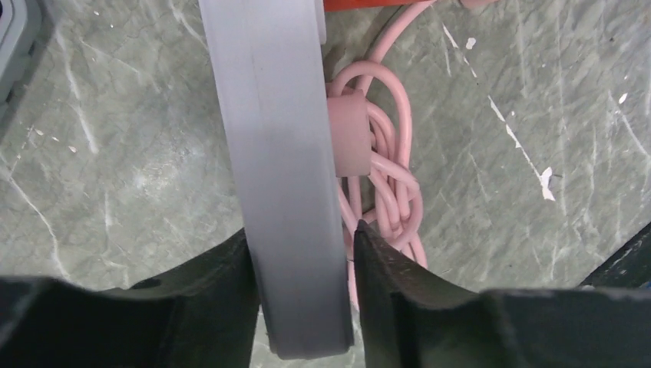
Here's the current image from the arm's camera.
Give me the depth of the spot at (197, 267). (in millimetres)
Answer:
88 millimetres
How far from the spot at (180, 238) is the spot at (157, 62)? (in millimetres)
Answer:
103 millimetres
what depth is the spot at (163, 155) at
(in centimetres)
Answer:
18.7 centimetres
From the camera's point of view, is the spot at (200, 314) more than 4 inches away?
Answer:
No
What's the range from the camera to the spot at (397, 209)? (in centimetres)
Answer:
20.3 centimetres
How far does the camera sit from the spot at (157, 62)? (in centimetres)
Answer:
17.2 centimetres
